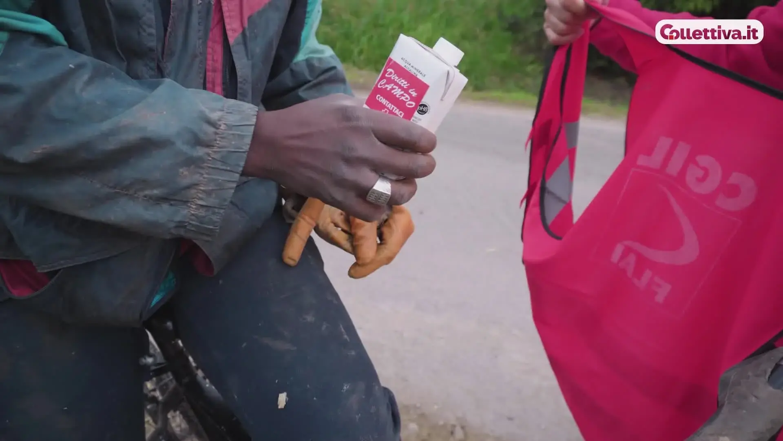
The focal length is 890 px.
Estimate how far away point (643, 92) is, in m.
0.877
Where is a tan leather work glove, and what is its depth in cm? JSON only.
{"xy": [350, 235], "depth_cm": 84.3}
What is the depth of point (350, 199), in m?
0.682
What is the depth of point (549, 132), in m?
0.964
